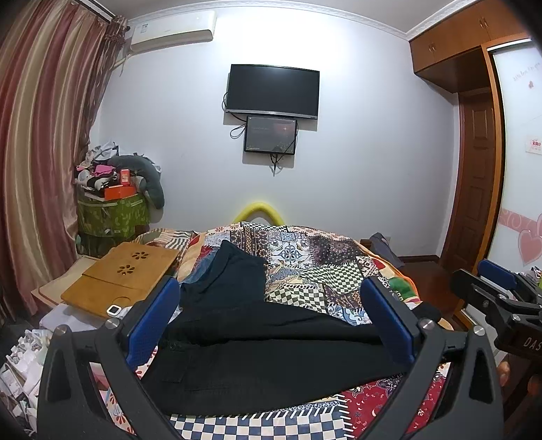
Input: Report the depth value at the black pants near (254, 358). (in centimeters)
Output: 30.2
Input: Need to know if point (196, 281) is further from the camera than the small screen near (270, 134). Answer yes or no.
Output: no
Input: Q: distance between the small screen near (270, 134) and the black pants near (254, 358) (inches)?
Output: 61.1
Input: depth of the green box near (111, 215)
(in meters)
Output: 1.290
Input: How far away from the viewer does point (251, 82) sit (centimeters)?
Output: 145.9
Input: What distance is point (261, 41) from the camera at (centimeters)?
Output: 139.6
